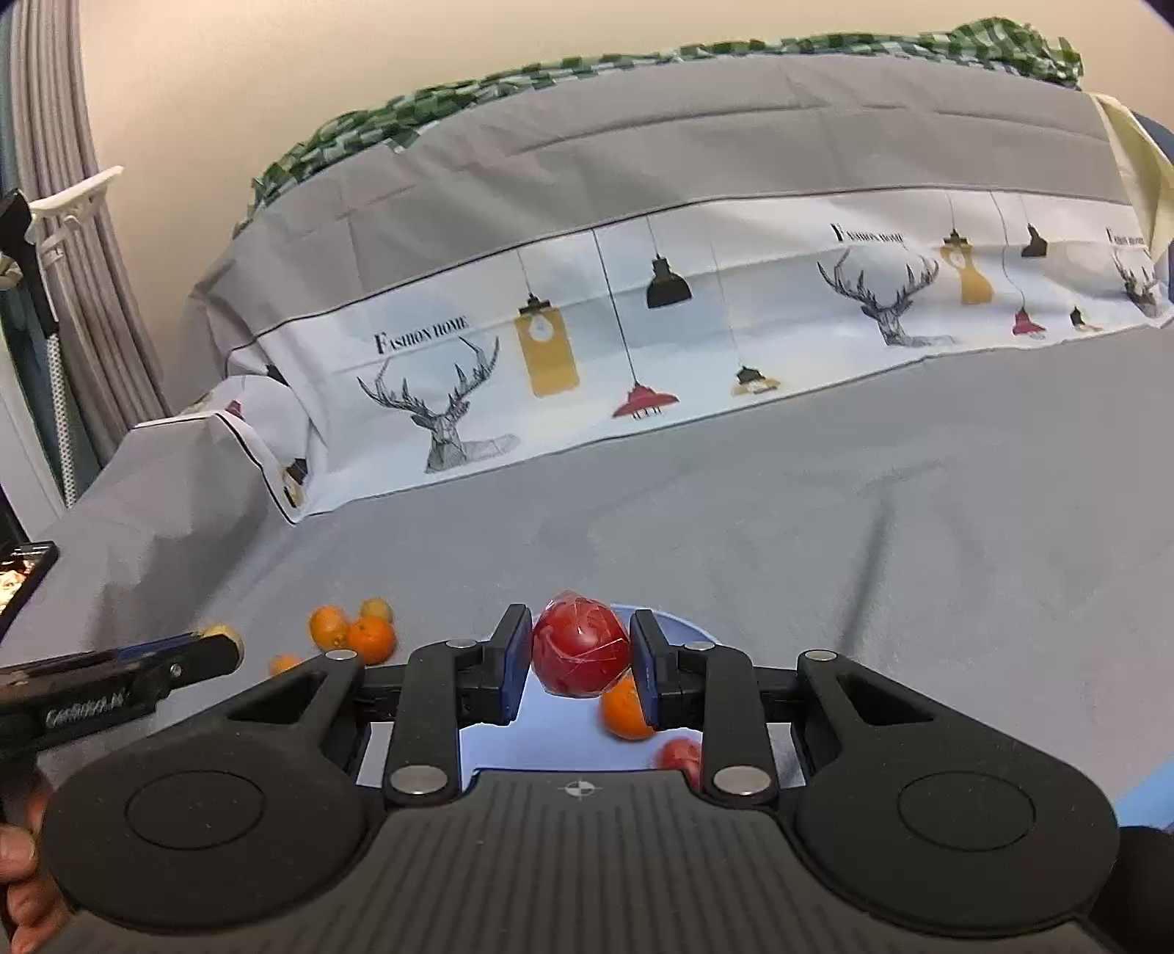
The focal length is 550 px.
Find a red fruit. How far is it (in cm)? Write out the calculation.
Pixel: (580, 647)
Endpoints: (538, 676), (615, 616)
Span in pixels = sqrt((615 - 538)^2 + (676 - 616)^2) = 98 px
Real span: about 2.5 cm
Depth = focal length * real span / span in pixels = 550 * 2.5 / 98 = 14.0 cm
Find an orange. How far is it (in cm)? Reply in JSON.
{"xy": [373, 637], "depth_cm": 38.0}
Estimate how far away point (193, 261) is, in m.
0.812
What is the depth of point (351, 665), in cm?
9.0
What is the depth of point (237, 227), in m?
0.720
